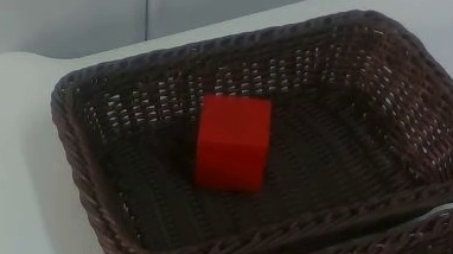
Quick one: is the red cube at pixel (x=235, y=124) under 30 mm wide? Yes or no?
no
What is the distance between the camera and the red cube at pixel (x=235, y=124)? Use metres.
0.518 m
